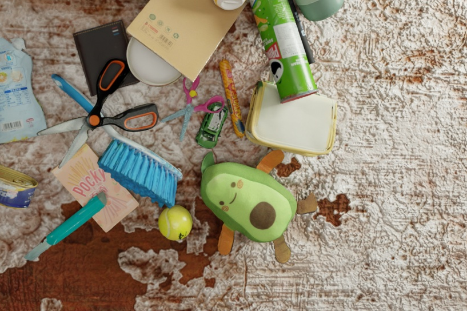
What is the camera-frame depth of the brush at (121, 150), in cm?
96.7
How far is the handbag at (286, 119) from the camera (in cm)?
100.8
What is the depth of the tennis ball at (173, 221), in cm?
99.1
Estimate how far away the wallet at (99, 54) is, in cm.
97.5
